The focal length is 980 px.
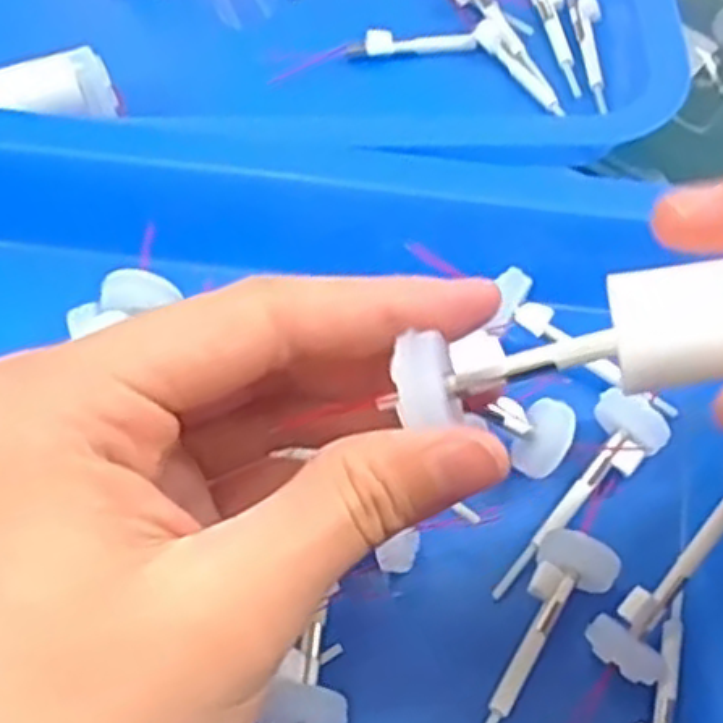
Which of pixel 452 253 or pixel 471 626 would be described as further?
pixel 452 253

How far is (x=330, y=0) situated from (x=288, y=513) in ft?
0.868

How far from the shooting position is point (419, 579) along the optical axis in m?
0.252

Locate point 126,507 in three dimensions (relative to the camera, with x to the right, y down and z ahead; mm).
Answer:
(-35, 23, 155)

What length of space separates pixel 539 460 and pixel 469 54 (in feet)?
0.541

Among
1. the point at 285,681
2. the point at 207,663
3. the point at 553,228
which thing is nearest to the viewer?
the point at 207,663

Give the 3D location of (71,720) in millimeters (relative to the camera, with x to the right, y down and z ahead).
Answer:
(-42, 52, 141)

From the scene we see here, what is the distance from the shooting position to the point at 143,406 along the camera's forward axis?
160mm

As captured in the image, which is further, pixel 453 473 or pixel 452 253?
pixel 452 253

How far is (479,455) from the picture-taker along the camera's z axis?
0.164 metres

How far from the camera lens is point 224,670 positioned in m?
0.148

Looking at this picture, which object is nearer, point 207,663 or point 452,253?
point 207,663

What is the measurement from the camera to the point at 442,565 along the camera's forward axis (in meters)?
0.255

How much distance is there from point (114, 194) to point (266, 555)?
173 millimetres

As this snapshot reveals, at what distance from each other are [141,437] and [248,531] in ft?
0.071

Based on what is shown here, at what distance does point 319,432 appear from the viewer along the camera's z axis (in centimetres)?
21.0

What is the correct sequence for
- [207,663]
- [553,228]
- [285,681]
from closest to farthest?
[207,663], [285,681], [553,228]

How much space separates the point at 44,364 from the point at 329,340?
0.044 m

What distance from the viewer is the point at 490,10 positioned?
1.211ft

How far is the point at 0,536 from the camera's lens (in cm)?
14.9

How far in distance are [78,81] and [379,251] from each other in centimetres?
11.0

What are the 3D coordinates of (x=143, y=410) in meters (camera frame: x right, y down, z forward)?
(-0.033, 0.009, 0.160)

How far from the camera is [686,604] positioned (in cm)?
23.7
